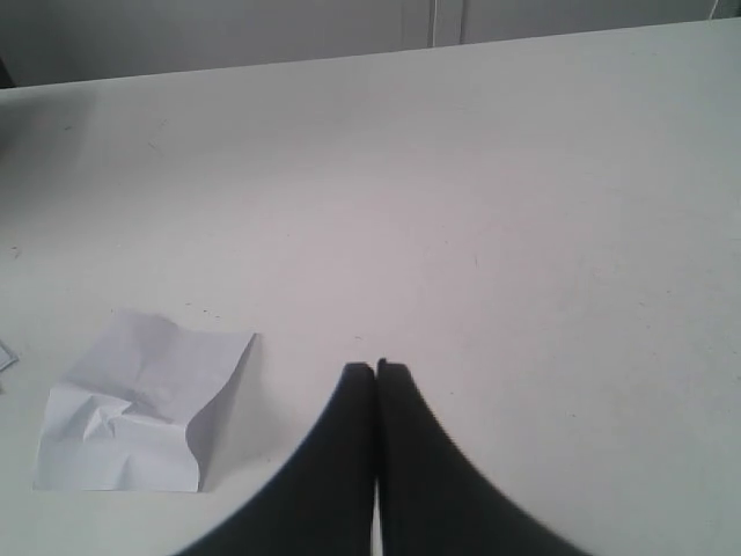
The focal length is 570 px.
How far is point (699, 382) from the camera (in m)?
0.390
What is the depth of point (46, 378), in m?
0.409
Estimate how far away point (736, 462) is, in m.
0.351
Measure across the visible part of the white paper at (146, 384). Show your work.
Physical span ≈ 12.7 cm
Edges: (126, 489), (159, 316)
Apparent span = √((159 - 126)² + (489 - 316)²) = 176 px
